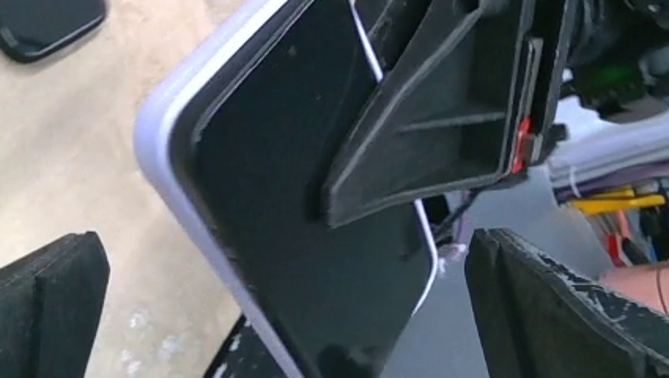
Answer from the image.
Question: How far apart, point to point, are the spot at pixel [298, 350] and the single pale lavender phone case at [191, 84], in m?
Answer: 0.092

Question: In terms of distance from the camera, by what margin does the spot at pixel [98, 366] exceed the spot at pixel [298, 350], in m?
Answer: 0.144

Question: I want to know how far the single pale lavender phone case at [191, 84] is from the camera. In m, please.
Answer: 0.149

